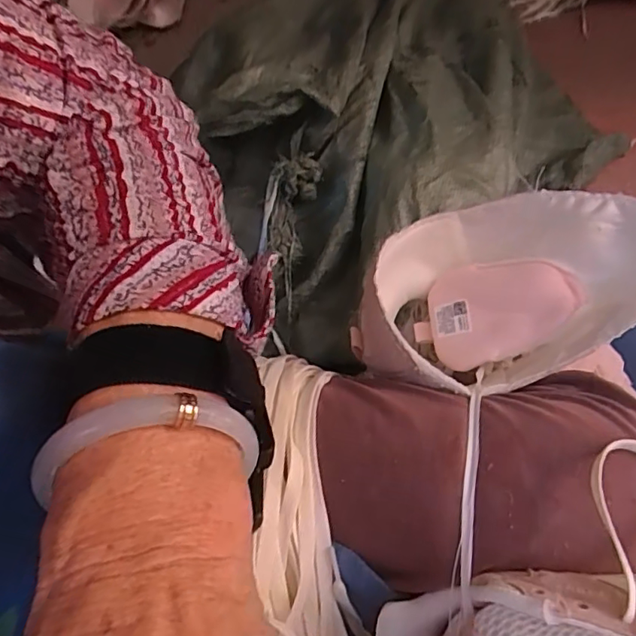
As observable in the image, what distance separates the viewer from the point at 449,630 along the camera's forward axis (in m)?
0.244

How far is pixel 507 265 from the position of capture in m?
0.374

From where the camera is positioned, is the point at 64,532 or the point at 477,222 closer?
the point at 64,532

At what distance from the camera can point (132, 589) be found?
0.143 meters

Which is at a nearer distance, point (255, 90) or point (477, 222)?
point (477, 222)

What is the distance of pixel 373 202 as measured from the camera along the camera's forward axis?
25.47 inches

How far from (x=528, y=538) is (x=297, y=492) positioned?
11.6cm

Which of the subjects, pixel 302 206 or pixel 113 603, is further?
pixel 302 206

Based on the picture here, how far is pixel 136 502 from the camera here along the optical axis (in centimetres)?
15.6

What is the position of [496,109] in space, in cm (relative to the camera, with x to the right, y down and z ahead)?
(24.1, -27.8, 71.6)

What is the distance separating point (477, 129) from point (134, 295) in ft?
2.086

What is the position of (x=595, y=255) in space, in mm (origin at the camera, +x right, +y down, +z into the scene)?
(193, -43, 359)

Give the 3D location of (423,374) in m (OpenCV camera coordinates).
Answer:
(0.063, 0.033, 0.313)

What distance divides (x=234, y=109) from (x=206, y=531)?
0.585 metres

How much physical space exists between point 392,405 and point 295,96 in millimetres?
466

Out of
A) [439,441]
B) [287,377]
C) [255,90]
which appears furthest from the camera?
[255,90]

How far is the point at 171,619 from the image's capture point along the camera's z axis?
13.9 cm

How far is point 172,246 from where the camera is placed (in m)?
0.203

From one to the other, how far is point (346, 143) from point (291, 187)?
3.96 inches

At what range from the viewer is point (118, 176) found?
0.705ft

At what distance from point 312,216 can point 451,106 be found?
0.240 metres

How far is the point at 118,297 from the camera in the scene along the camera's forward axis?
187 mm

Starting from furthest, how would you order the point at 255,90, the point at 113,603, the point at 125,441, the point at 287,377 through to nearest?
the point at 255,90, the point at 287,377, the point at 125,441, the point at 113,603
